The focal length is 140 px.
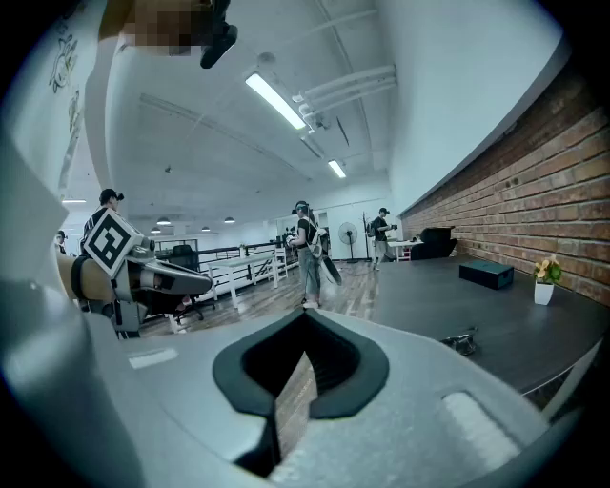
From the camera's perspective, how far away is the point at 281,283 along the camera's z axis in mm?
3364

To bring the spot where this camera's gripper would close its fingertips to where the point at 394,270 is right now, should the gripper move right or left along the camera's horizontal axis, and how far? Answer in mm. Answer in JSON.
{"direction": "right", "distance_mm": 646}

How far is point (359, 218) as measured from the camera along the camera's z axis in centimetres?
477.9

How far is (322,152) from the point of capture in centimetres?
277.2

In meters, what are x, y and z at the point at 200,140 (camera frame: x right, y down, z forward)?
(-2.140, -2.028, 2.239)

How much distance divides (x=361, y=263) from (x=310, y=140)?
3834 mm

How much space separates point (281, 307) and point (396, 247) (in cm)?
218.5

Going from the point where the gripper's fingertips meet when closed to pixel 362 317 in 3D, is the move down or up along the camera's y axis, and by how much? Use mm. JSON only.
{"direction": "down", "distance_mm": 927}

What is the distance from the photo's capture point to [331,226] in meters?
5.189

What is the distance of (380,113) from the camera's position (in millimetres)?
1924

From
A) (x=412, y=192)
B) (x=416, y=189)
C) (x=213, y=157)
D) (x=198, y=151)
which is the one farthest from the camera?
(x=213, y=157)

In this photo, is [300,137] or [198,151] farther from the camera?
[198,151]

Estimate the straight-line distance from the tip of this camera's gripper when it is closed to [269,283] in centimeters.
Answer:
359.2

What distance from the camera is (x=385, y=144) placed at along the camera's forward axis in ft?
9.469

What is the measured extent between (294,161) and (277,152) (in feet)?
2.115

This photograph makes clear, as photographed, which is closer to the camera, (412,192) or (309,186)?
(412,192)

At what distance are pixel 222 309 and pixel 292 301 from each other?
120.1 centimetres

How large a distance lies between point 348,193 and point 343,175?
82.7 centimetres

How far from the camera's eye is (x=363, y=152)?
3.307 metres

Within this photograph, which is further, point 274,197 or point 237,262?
point 274,197

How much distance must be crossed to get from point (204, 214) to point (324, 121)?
4.980m

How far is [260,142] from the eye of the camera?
2.768m

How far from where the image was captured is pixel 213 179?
387.7cm

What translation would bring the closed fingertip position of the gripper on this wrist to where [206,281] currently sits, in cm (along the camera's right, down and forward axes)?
(-13.5, 1.0, 7.4)

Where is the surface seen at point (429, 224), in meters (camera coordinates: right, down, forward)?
(1.870, -0.209, 1.736)

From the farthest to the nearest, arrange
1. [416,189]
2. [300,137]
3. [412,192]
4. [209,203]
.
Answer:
[209,203] → [300,137] → [412,192] → [416,189]

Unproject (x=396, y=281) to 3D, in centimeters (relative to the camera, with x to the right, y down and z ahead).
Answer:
(51.4, 24.0, 69.6)
